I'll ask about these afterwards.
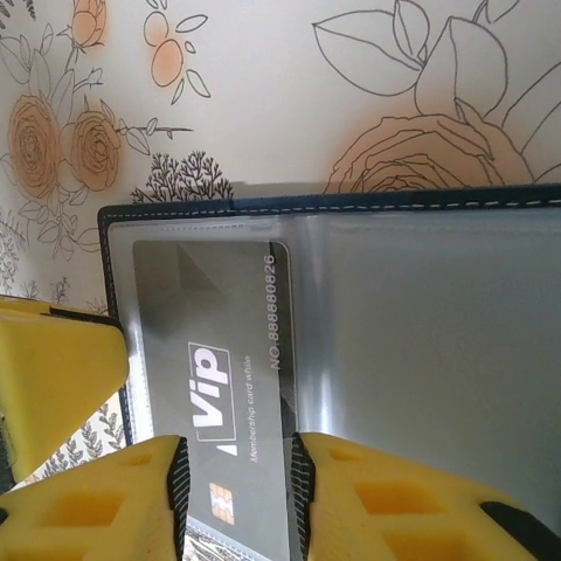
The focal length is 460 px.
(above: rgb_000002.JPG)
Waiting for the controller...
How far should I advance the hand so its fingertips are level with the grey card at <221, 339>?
Around 1.3 in.
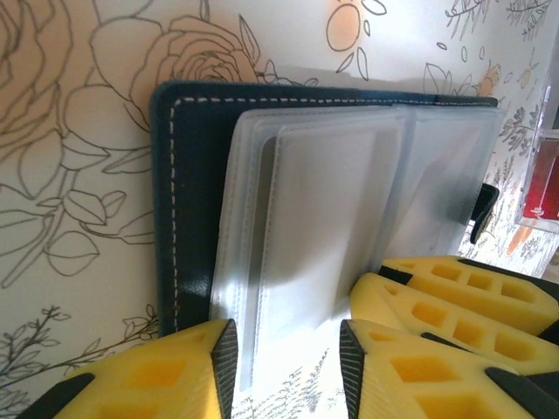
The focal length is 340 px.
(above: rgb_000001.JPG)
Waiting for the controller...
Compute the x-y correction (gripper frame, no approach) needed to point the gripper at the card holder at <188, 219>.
Left by 0.9 in; up by 1.5 in.
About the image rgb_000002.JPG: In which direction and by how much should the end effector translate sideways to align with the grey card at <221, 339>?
Left by 0.2 in.
